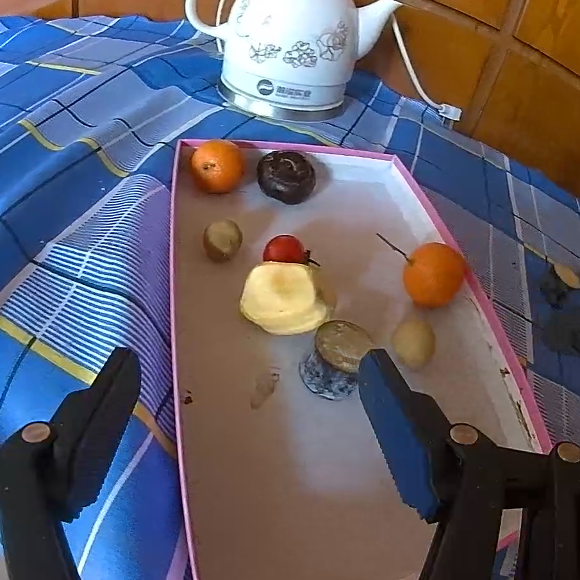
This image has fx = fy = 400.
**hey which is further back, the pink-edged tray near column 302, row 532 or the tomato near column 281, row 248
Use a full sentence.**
Between the tomato near column 281, row 248 and the pink-edged tray near column 302, row 532, the one that lies farther from the camera is the tomato.

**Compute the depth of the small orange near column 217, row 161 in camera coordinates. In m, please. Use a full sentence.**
The depth of the small orange near column 217, row 161 is 0.271 metres.

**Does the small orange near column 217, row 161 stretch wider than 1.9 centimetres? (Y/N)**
Y

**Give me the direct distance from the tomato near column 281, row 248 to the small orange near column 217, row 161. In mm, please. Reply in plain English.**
Straight-line distance, the tomato near column 281, row 248 to the small orange near column 217, row 161: 83 millimetres.

